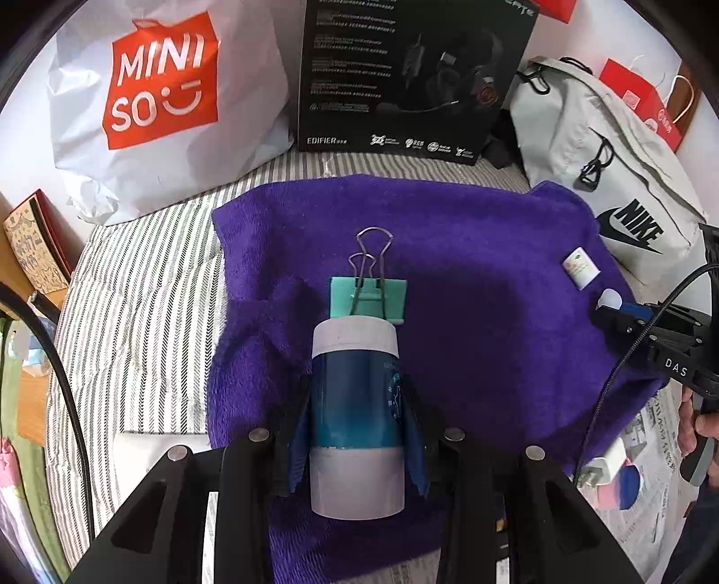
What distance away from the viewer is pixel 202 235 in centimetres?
18.3

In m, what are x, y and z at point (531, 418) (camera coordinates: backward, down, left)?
(-0.139, 0.067, -0.111)

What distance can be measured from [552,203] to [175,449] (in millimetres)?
327

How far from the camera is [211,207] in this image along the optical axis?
0.198 meters

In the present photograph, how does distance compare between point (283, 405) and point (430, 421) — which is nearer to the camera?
point (430, 421)

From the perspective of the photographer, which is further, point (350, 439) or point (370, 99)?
point (370, 99)

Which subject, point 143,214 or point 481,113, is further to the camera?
point 481,113

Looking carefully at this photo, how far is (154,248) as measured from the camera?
6.80 inches

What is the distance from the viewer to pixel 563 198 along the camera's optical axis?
0.705ft

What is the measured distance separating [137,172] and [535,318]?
320 mm

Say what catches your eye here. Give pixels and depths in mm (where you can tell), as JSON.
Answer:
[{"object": "teal binder clip", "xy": [369, 297], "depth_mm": 149}, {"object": "Miniso bag", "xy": [157, 99]}, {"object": "purple towel", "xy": [472, 342], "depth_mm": 160}, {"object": "black headset box", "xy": [405, 77], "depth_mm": 179}]

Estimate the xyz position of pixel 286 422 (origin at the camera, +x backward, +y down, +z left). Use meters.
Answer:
(-0.084, 0.036, 0.023)

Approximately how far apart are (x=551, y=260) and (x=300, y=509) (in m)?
0.271

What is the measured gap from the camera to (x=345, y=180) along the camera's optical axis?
0.170 meters

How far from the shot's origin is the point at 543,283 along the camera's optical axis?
0.194 m

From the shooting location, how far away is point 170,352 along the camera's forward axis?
0.139 m

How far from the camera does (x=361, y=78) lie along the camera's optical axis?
0.178 m

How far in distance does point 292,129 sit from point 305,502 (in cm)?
29.7
